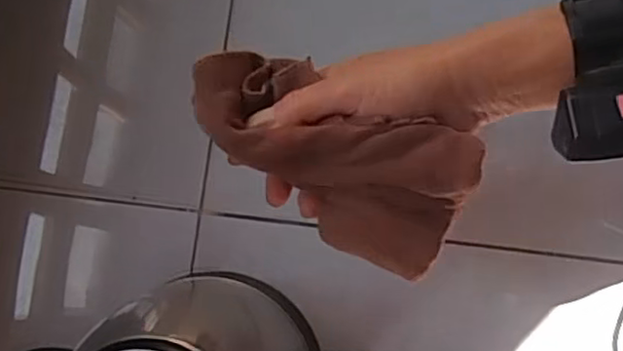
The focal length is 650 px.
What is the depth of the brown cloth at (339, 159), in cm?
35.8
